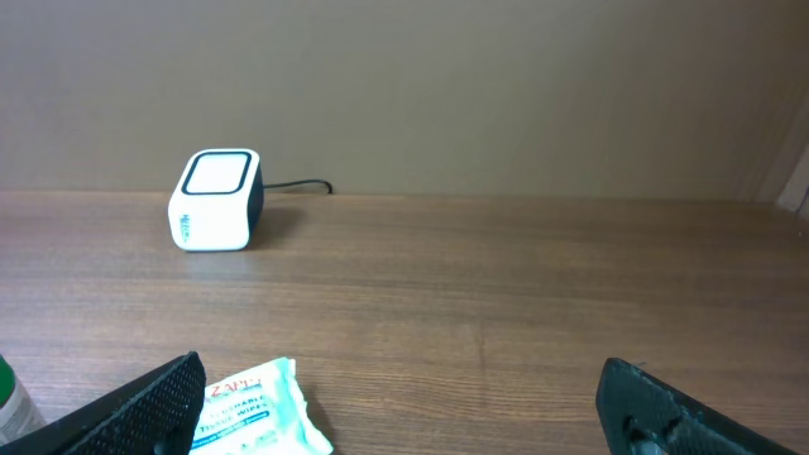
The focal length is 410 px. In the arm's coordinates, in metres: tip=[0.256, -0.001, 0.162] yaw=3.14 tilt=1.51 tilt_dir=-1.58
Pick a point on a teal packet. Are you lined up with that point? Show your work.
Teal packet: pixel (254, 422)
Going straight down, the gripper lands: below the picture
Offset right in the picture ~ -0.087 m
Offset up in the picture ~ 0.095 m
Picture right, in the arm's axes = (cos(yaw), sin(yaw)) = (cos(3.14), sin(3.14)) = (-1.000, 0.002)
Picture up, in the arm's axes = (-sin(yaw), cos(yaw)) = (-0.002, -1.000)
Move = offset right * picture right + offset up * picture up = -0.087 * (-1.000, 0.002) + 0.095 * (-0.002, -1.000) = (0.087, -0.095) m
Goal = tip + move = (0.256, -0.001) + (0.087, -0.095) = (0.343, -0.096) m
Distance to move = sqrt(0.087**2 + (-0.095)**2) = 0.129 m
Lined up (within 0.02 m)? 0.129 >= 0.02, so no
